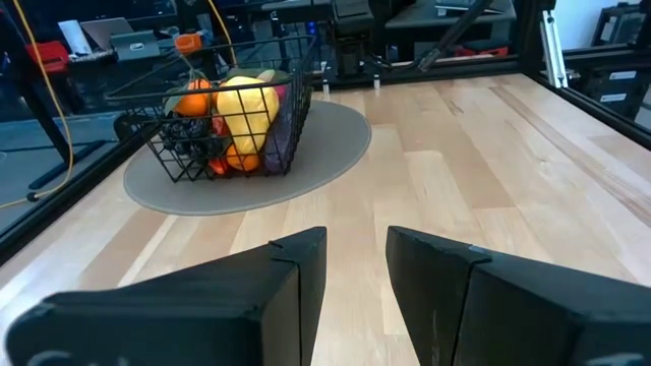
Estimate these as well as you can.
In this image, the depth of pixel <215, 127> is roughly 0.427 m.
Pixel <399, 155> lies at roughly 0.488 m from the camera.
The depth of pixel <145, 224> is 0.408 m.
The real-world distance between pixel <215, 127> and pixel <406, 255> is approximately 0.387 m.
